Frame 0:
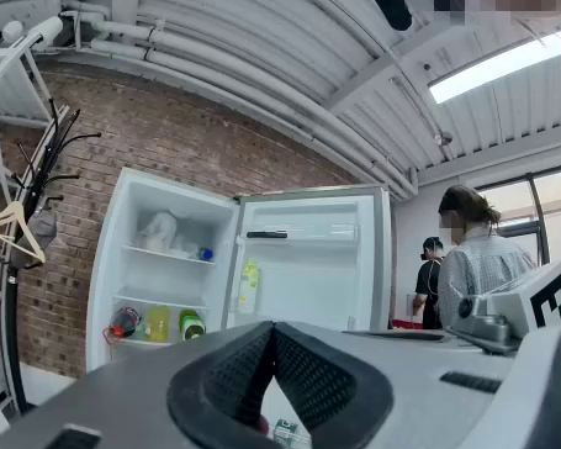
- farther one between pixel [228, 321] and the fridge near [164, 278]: The fridge near [164, 278]
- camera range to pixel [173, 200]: 27 inches
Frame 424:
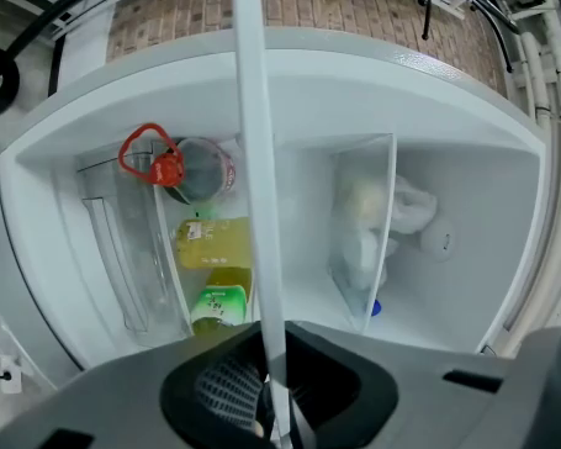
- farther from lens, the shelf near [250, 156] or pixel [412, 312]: Pixel [412, 312]
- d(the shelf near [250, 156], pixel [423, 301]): 23 inches
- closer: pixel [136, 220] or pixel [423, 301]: Pixel [136, 220]
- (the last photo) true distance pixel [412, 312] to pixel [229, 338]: 21 inches
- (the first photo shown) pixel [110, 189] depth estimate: 35 inches
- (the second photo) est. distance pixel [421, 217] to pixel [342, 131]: 11 inches
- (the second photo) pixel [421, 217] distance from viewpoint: 15 inches
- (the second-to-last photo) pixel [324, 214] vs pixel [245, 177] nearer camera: Pixel [324, 214]
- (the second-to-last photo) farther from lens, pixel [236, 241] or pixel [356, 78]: Pixel [356, 78]
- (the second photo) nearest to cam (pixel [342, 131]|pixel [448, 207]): Pixel [342, 131]
